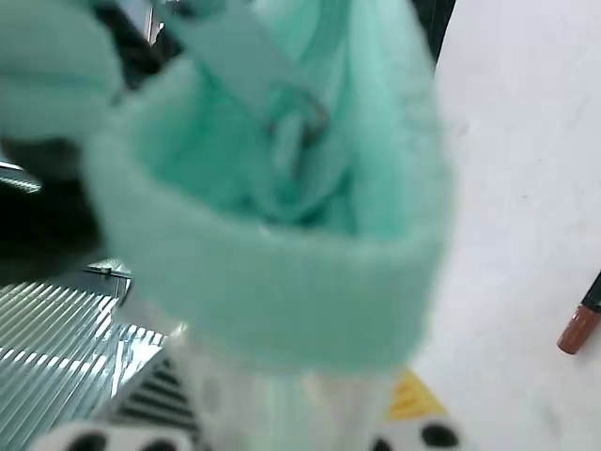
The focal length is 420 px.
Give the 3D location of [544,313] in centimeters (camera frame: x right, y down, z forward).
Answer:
(13.4, 4.8, 23.4)

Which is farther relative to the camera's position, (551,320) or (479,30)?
(479,30)

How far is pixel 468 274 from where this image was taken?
1.031 feet

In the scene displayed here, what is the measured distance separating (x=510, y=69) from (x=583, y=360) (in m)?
0.20

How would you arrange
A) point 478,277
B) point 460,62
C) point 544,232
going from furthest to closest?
point 460,62 → point 478,277 → point 544,232

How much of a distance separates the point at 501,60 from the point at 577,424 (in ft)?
0.81

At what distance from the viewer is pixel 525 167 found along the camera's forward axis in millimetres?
269

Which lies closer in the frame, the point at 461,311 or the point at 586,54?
the point at 586,54

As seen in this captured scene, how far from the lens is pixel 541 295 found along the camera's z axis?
9.39 inches

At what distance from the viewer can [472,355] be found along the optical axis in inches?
11.53

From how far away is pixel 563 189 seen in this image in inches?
9.20

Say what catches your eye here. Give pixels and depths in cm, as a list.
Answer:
- brown-ended stick [577, 330]: 20.5 cm

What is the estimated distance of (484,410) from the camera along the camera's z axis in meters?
0.27

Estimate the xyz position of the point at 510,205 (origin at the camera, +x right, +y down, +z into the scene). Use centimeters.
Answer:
(13.7, -1.3, 27.8)

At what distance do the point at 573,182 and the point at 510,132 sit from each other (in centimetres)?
7.4

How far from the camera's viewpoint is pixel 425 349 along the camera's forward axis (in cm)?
36.1

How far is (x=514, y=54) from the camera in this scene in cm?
30.2

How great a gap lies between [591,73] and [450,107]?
16.3cm
